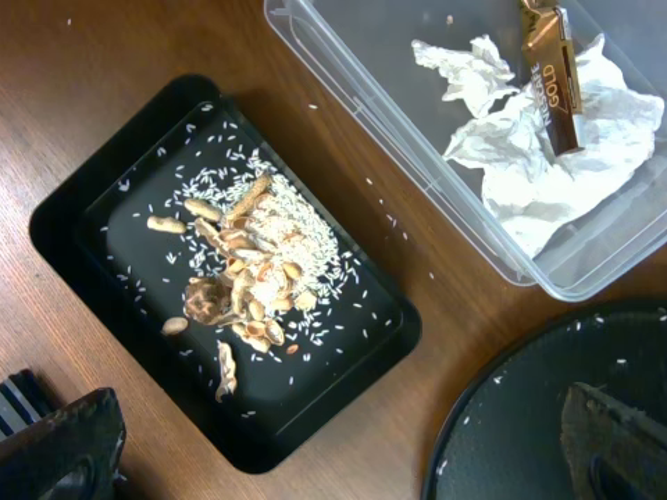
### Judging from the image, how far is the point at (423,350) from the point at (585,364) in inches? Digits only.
5.4

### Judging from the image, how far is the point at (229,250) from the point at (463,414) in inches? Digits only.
9.4

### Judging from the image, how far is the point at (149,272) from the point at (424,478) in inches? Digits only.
11.4

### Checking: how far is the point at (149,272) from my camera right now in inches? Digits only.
14.8

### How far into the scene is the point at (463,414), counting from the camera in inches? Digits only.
14.9

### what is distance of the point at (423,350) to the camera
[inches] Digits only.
14.9

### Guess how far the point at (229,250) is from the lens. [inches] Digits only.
14.3

